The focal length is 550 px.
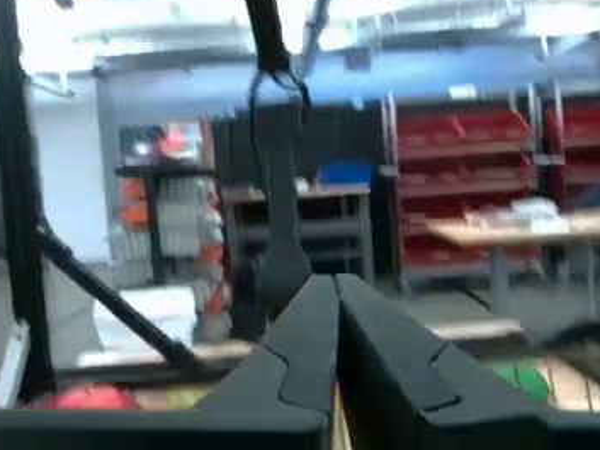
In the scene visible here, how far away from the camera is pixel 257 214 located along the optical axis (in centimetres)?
452.0

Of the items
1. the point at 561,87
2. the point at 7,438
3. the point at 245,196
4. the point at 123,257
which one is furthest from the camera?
the point at 561,87

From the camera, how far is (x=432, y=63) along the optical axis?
5.07 m

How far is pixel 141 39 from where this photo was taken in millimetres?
5142

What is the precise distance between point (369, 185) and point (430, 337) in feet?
14.94

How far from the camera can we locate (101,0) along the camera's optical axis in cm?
438.9

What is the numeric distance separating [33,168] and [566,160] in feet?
15.48

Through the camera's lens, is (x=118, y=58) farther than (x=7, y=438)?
Yes

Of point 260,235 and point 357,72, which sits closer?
point 260,235

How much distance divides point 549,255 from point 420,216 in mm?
1096

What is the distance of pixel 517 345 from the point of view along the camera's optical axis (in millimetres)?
792

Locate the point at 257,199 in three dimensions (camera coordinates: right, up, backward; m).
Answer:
(-0.348, 0.209, -4.428)

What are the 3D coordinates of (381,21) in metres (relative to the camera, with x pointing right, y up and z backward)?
(0.745, 1.875, -4.988)

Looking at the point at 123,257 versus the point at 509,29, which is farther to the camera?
the point at 509,29

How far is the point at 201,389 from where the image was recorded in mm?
750

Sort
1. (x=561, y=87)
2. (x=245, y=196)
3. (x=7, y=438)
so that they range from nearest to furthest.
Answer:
(x=7, y=438), (x=245, y=196), (x=561, y=87)

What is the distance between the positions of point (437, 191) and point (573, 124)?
1.31m

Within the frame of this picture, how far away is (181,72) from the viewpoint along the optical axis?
17.405 feet

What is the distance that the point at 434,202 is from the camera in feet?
15.11

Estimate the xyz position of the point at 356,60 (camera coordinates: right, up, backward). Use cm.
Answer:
(51.8, 154.0, -508.1)

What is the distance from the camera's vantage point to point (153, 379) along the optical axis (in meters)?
0.76

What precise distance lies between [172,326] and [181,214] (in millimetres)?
657

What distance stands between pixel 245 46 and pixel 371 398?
5.48 metres
